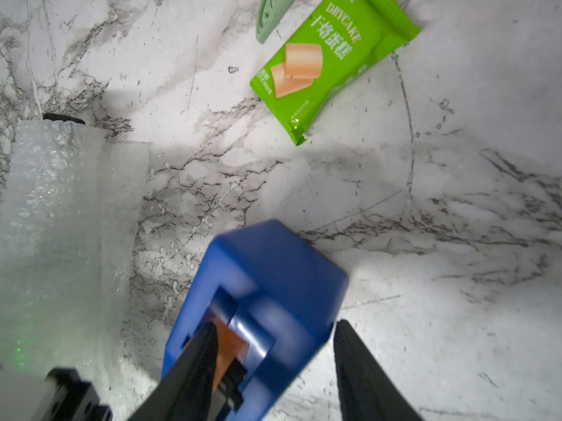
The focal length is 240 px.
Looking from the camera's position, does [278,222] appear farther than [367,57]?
Yes

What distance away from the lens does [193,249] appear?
0.620 ft

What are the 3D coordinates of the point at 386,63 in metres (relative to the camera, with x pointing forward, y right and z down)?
(0.133, 0.059, -0.077)

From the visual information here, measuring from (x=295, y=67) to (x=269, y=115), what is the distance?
0.035 m

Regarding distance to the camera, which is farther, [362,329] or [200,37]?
[200,37]

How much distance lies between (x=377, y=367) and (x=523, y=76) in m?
0.138

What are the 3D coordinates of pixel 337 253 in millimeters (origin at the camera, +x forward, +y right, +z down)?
(147, 34, 24)

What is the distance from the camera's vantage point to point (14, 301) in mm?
201

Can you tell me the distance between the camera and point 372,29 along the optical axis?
4.65 inches

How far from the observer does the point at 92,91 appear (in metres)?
0.232

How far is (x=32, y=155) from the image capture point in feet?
0.632

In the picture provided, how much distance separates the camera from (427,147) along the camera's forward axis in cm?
12.7

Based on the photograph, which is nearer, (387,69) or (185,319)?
(185,319)

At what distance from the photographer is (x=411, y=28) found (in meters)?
0.119

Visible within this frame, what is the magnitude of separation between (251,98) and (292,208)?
79 mm

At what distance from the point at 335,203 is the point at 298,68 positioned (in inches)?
3.00

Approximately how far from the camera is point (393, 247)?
0.135 m

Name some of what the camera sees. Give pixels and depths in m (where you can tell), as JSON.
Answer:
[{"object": "bubble wrap", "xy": [53, 218], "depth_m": 0.202}, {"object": "green packet", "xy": [326, 62], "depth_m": 0.127}, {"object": "black cap", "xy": [62, 117]}]
